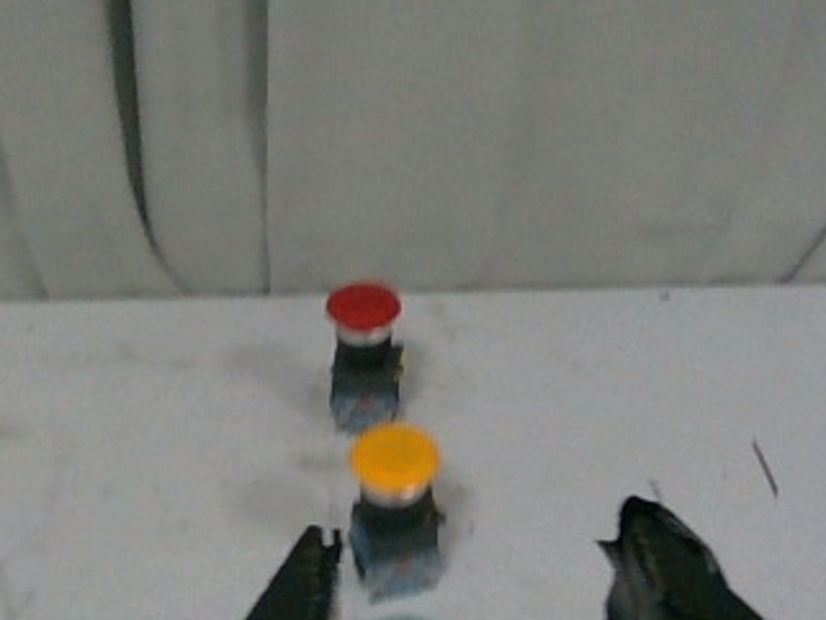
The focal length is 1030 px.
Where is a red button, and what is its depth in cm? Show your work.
Location: (364, 304)
Edge pixels: (328, 306), (400, 306)
Apparent size = 400 - 328 = 72 px
Physical size ~ 3.8 cm
Depth = focal length * physical size / apparent size = 1030 * 3.8 / 72 = 54.4 cm
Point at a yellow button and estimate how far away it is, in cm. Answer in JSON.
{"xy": [392, 459], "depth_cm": 44.3}
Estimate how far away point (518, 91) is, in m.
0.54
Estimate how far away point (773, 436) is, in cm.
55.0
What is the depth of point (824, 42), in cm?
53.2
